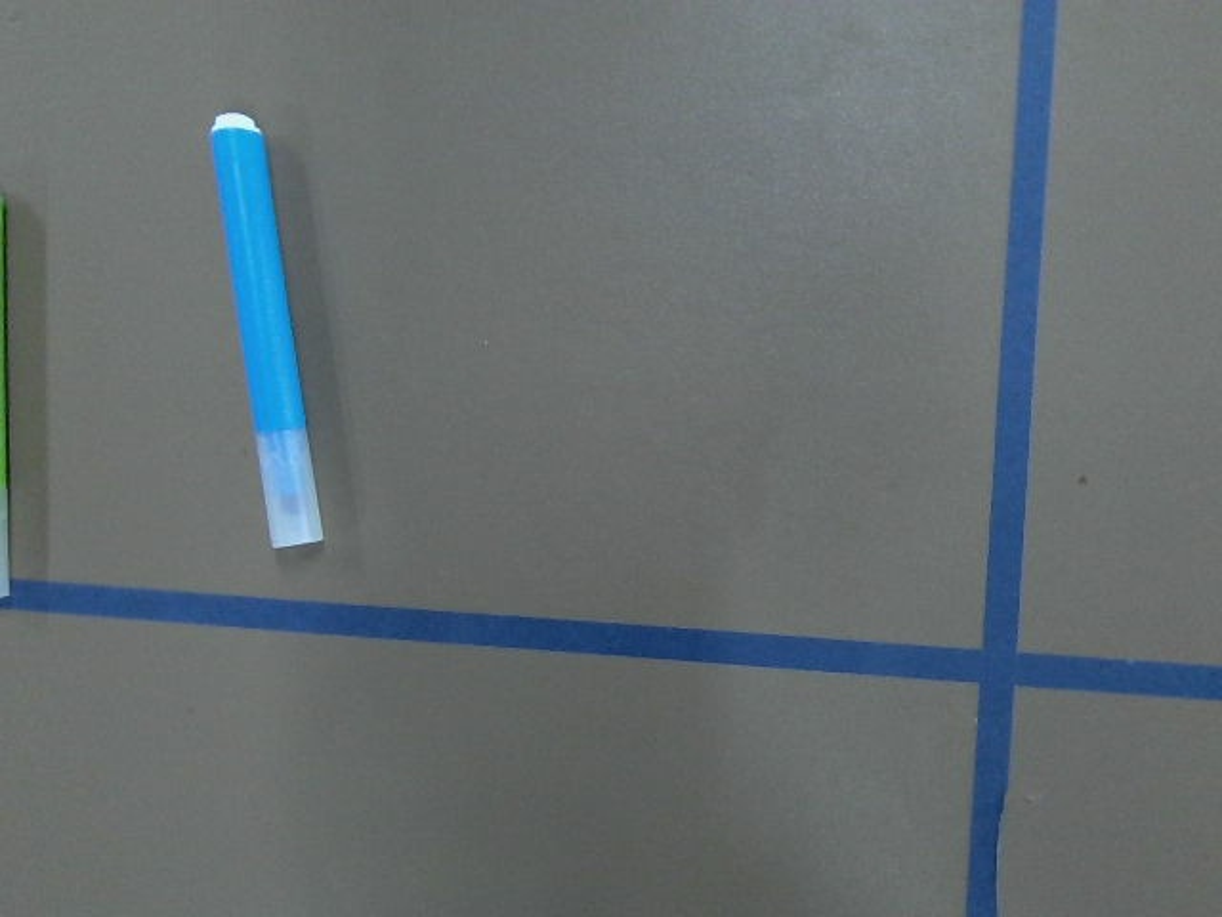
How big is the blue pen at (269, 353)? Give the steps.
Physical span ≈ 13.2 cm
Edge pixels: (234, 114), (298, 543)
Span in the image = √((298 − 234)² + (543 − 114)²) = 434 px
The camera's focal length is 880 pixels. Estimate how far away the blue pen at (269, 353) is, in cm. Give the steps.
Distance from the camera = focal length × physical span / span in the image = 880 × 13.2 / 434 = 26.8 cm
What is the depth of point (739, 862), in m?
0.267
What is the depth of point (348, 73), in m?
0.278
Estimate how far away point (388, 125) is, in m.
0.277
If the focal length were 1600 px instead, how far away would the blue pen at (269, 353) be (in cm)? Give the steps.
Distance from the camera = focal length × physical span / span in the image = 1600 × 13.2 / 434 = 48.7 cm
